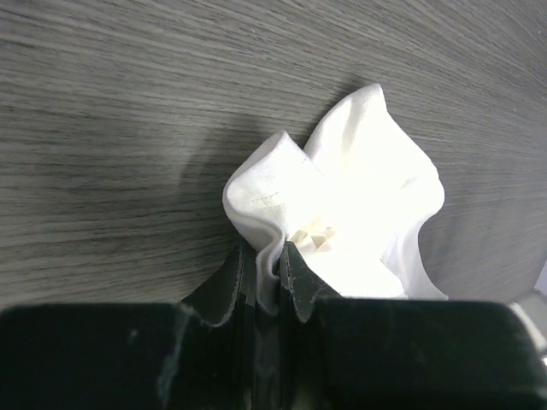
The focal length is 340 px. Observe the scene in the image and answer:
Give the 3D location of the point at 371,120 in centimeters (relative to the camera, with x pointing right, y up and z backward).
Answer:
(5.0, 4.4, -17.1)

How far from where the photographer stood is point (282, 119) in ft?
0.486

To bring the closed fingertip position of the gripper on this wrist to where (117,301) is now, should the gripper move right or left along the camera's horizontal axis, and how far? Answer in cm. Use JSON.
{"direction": "left", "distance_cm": 5.7}

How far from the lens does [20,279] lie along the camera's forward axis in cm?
10.6

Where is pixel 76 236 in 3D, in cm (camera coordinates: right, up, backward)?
(-6.7, -1.0, -11.2)

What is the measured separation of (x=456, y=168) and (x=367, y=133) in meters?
0.138

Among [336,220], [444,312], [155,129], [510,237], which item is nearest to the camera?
[444,312]

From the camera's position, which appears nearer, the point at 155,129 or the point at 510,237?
the point at 155,129

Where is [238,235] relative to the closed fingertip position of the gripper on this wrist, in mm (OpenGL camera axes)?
(-13, 5, -5)

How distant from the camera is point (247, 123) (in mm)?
138

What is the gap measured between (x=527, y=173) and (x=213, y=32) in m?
0.414

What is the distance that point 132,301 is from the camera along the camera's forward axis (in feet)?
0.434

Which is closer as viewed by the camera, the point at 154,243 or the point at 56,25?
the point at 56,25

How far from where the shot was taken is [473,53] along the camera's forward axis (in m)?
0.228

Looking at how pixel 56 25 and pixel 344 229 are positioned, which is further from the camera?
pixel 344 229

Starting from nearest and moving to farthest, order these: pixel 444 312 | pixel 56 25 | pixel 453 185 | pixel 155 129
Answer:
1. pixel 444 312
2. pixel 56 25
3. pixel 155 129
4. pixel 453 185

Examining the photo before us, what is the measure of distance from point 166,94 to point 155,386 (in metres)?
0.105

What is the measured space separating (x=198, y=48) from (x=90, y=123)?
0.045m

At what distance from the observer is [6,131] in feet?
0.303

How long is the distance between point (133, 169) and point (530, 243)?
57.7cm

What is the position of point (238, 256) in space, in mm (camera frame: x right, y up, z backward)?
(-13, -17, -118)

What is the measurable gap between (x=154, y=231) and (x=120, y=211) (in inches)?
0.60

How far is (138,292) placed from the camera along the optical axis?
13.3cm

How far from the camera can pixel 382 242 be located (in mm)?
213

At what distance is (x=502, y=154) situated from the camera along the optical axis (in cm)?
31.7

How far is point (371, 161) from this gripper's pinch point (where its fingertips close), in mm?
77

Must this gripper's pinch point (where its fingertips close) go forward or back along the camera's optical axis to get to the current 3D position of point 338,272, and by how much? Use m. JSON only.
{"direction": "forward", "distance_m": 0.050}
